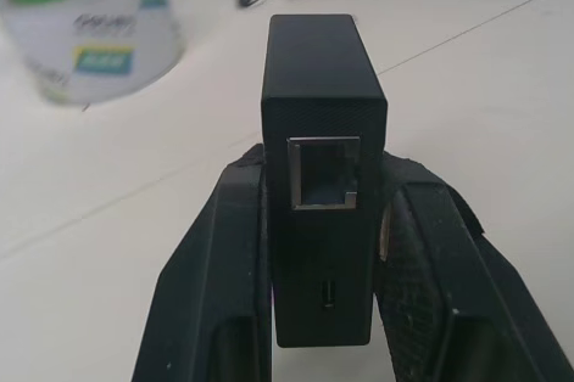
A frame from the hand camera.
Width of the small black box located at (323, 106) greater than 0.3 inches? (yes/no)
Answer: yes
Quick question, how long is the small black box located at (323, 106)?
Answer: Probably 2.6 inches.
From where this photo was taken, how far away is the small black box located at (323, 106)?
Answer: Close to 2.9 inches.
